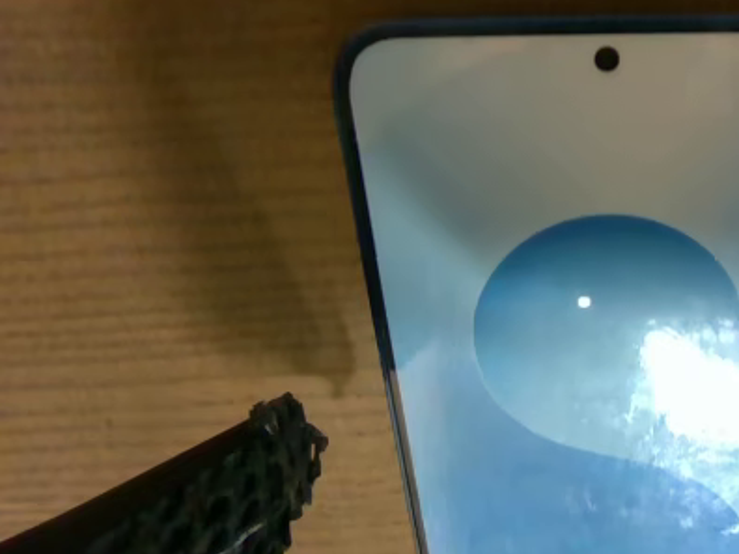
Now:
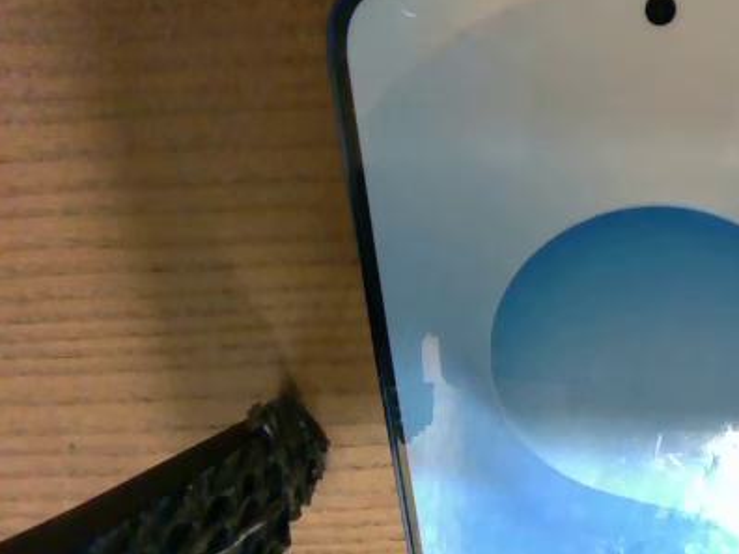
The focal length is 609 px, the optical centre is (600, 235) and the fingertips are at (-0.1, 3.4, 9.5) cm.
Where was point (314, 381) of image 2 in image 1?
[323, 362]
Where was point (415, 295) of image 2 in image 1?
[410, 289]
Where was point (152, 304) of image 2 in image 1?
[181, 301]
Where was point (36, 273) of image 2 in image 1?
[78, 275]
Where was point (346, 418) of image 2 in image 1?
[351, 392]
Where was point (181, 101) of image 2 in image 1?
[206, 130]
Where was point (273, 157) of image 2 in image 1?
[287, 174]
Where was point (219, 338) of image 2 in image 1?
[239, 328]
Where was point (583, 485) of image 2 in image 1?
[554, 442]
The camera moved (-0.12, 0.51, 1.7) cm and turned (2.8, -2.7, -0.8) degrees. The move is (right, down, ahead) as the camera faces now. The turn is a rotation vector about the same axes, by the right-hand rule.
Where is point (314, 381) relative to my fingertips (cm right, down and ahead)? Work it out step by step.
Same point in image 1: (323, 362)
Lens distortion: small
Without the rotation = (323, 362) rotated by (-2.8, 2.7, 0.8) degrees = (352, 387)
Parallax in x = 352 − 314 = 38 px
Pixels from centre = 352 − 600 = -248 px
Depth = (focal length × move right − pixels from centre × move ahead) ÷ parallax = (609 × (-0.12) − (-248) × 1.7) ÷ 38 = (-73.08 − (-421.6)) ÷ 38 = 348.52 ÷ 38 = 9.2 cm
Right of the camera = (x − centre x) × depth ÷ focal length = (314 − 600) × 9.2 ÷ 609 = -4.3 cm
Down from the camera = (y − centre y) × depth ÷ focal length = (381 − 235) × 9.2 ÷ 609 = 2.2 cm
Offset = (right, down, depth) − fingertips = (-4.3, 2.2, 9.2) − (-0.1, 3.4, 9.5) = (-4.2, -1.2, -0.3) cm
Is that point where the fingertips would close? maybe
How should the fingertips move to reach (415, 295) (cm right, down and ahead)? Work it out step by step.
Same point in image 1: (410, 289)
Lens distortion: small
Without the rotation = (410, 289) rotated by (-2.8, 2.7, 0.8) degrees = (439, 316)
Parallax in x = 439 − 415 = 24 px
Pixels from centre = 439 − 600 = -161 px
Depth = (focal length × move right − pixels from centre × move ahead) ÷ parallax = (609 × (-0.12) − (-161) × 1.7) ÷ 24 = (-73.08 − (-273.7)) ÷ 24 = 200.62 ÷ 24 = 8.4 cm
Right of the camera = (x − centre x) × depth ÷ focal length = (415 − 600) × 8.4 ÷ 609 = -2.6 cm
Down from the camera = (y − centre y) × depth ÷ focal length = (295 − 235) × 8.4 ÷ 609 = 0.8 cm
Offset = (right, down, depth) − fingertips = (-2.6, 0.8, 8.4) − (-0.1, 3.4, 9.5) = (-2.5, -2.6, -1.1) cm
Is that point where the fingertips would close? no
